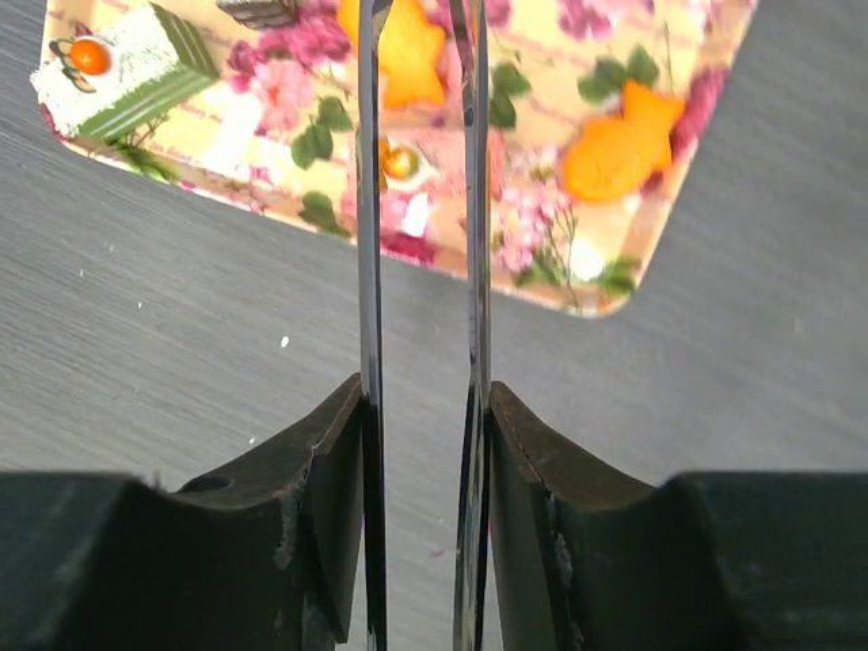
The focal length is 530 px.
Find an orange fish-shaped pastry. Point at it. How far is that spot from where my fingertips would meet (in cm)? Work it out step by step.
Where the fingertips would meet: at (426, 389), depth ≈ 14.9 cm
Orange fish-shaped pastry: at (619, 149), depth ≈ 23.2 cm
Forward = object depth - fingertip depth = 23.2 - 14.9 = 8.3 cm
Right of the fingertips ≈ 8.3 cm
Down from the fingertips ≈ -9.5 cm
Distance = sqrt(forward^2 + right^2 + down^2) = sqrt(8.3^2 + 8.3^2 + (-9.5)^2) = 15.1 cm
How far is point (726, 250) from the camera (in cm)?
26.0
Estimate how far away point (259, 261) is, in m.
0.273
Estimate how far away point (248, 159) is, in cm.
25.8
